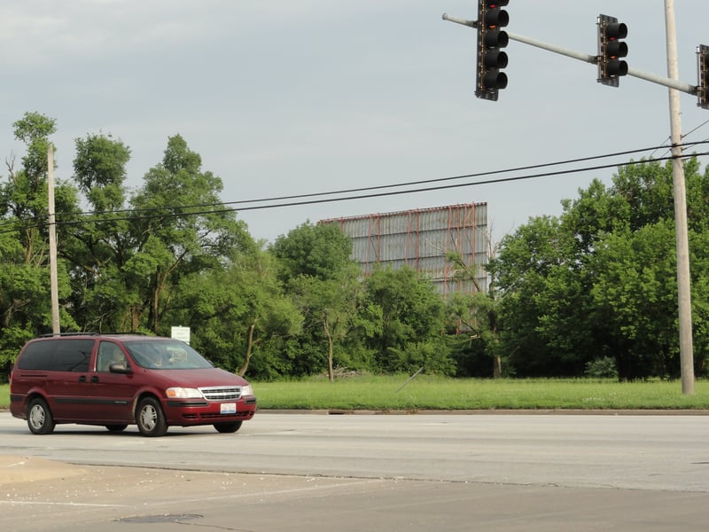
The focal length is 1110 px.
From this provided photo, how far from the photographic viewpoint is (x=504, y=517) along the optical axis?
8961mm

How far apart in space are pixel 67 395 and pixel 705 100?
1253 centimetres

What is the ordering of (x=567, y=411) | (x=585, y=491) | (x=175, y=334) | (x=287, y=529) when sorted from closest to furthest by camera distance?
(x=287, y=529)
(x=585, y=491)
(x=567, y=411)
(x=175, y=334)

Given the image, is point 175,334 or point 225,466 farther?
point 175,334

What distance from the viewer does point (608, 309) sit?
58.8 metres

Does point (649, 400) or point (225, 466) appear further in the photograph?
point (649, 400)

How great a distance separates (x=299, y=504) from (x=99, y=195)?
5878 centimetres

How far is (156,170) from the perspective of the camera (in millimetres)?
69188

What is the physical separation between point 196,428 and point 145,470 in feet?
28.6

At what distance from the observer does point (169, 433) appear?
68.3ft

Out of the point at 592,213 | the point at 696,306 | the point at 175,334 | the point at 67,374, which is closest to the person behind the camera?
the point at 67,374

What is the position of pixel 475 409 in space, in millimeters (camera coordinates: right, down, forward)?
(3030, 3585, 27734)

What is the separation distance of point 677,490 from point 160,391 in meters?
11.1

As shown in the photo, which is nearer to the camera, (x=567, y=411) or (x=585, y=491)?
(x=585, y=491)

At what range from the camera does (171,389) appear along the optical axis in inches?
761

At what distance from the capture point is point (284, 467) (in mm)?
13711

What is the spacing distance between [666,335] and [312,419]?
3534 cm

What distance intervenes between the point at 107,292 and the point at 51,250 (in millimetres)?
25050

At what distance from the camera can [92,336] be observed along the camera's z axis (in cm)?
2109

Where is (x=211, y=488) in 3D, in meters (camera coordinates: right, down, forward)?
(-1.48, 2.31, 11.45)

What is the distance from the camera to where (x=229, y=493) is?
11.0 m

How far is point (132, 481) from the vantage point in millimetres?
12336

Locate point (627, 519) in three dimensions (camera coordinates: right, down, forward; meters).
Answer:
(2.15, 1.99, 8.70)
